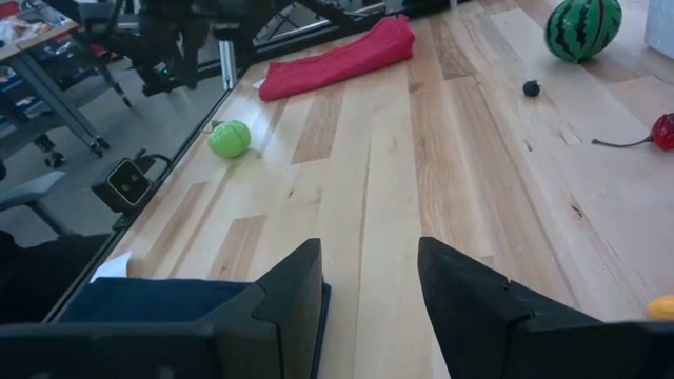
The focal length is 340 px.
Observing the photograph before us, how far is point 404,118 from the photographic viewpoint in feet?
1.234

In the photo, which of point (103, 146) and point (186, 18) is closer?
point (186, 18)

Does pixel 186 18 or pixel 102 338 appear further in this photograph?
pixel 186 18

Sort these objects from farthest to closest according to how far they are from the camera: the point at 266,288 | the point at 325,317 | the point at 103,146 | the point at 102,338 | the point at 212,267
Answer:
the point at 103,146 → the point at 212,267 → the point at 325,317 → the point at 266,288 → the point at 102,338

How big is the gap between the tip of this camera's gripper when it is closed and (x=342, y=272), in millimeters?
141

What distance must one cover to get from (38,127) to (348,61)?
3411 mm

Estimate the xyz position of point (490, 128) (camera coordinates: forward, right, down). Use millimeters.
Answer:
(315, 140, -58)

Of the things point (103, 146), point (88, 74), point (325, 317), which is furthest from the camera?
point (88, 74)

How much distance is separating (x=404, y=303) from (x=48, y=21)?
3.737 metres

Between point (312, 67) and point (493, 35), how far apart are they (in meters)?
0.268

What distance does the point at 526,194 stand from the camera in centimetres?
24.7

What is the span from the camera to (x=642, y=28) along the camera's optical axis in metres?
0.363

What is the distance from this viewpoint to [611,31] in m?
0.321

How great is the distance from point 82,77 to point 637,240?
4.180m

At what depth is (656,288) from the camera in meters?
0.175

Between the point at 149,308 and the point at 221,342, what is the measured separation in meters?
0.264

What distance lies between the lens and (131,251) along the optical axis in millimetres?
345

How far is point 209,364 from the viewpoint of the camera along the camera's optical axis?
3.6 centimetres

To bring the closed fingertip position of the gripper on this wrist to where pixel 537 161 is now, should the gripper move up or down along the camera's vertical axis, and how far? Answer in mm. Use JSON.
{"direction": "up", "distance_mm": 42}

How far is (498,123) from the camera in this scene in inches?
12.53

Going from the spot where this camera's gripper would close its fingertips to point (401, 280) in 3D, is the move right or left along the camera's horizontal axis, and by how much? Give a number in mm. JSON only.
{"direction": "right", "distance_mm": 31}

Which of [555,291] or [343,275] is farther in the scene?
[343,275]

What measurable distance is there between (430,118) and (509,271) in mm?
198

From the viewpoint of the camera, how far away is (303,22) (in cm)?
77.5

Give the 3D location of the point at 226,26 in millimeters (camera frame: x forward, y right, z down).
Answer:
(453, -149, -220)

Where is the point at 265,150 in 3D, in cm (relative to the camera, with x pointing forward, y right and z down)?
(41.9, -8.9, -5.1)

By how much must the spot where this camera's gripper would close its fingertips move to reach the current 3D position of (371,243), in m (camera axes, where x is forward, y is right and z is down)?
(0.147, 0.013, 0.020)
